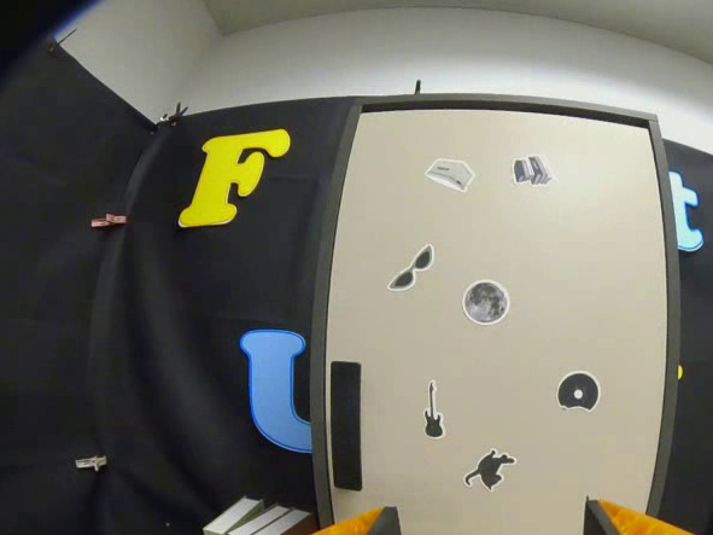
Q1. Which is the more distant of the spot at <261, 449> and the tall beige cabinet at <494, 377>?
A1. The spot at <261, 449>.

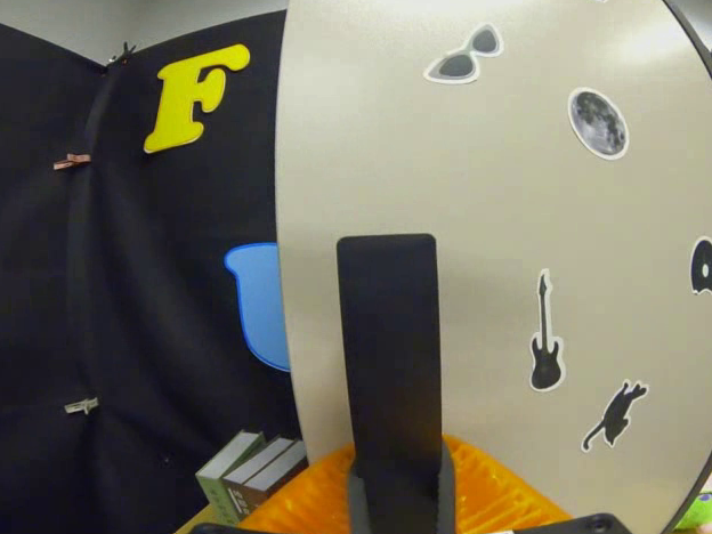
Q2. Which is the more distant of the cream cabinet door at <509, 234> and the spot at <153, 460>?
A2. The spot at <153, 460>.

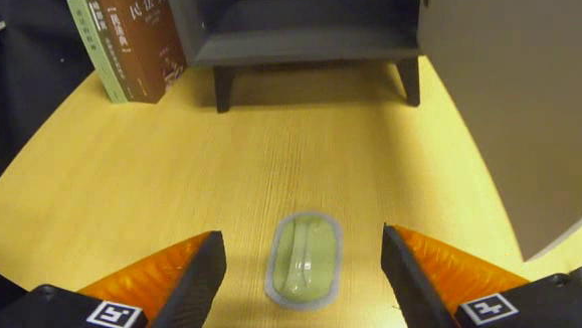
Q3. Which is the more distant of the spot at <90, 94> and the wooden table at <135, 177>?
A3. The spot at <90, 94>.

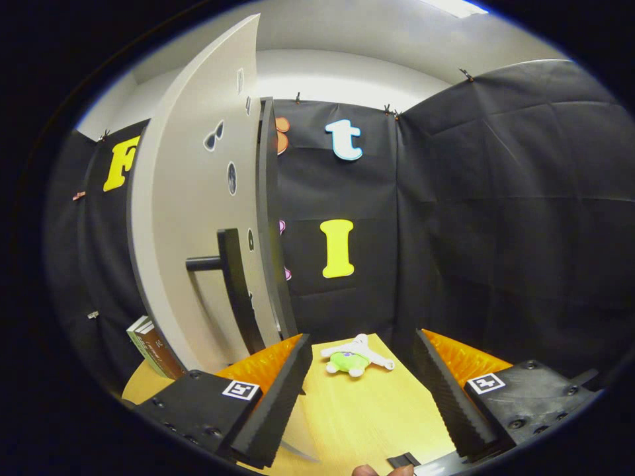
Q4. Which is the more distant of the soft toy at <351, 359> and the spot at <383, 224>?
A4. The spot at <383, 224>.

